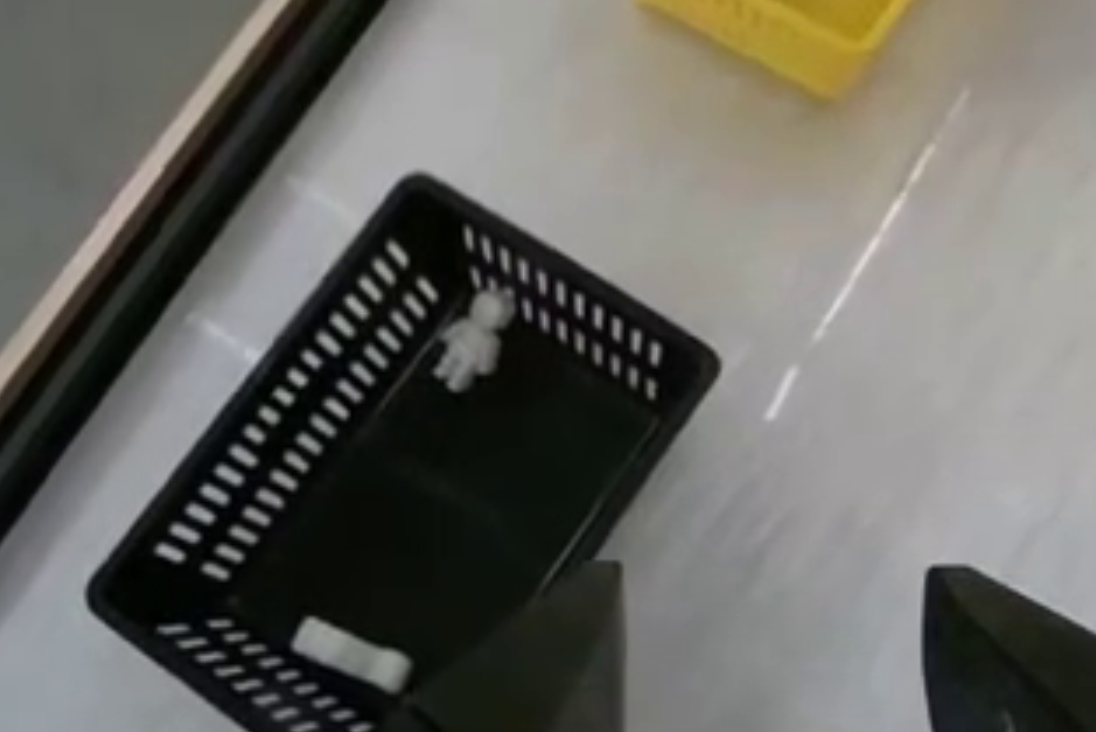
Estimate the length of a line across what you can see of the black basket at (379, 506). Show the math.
Actual size ≈ 15.6 cm
Opposite edges: (229, 713), (576, 264)
Size in pixels = sqrt((576 - 229)^2 + (713 - 264)^2) = 567 px
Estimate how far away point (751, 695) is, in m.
0.349
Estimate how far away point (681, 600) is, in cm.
35.8
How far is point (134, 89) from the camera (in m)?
1.432
